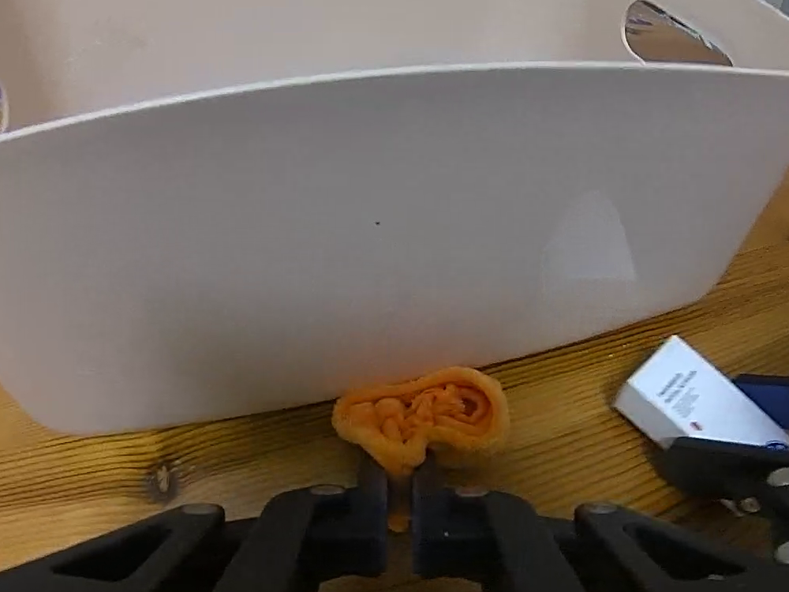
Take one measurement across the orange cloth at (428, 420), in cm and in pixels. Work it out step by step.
Real size ≈ 4.6 cm
Opposite edges: (348, 441), (505, 402)
Size in pixels = sqrt((505 - 348)^2 + (441 - 402)^2) = 162 px
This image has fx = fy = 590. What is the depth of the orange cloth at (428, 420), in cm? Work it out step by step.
Depth = focal length * real size / size in pixels = 590 * 4.6 / 162 = 16.8 cm
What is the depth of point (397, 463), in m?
0.153
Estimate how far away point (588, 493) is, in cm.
17.2
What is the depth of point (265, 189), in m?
0.104
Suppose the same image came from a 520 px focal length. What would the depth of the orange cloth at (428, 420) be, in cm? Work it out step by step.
Depth = focal length * real size / size in pixels = 520 * 4.6 / 162 = 14.8 cm
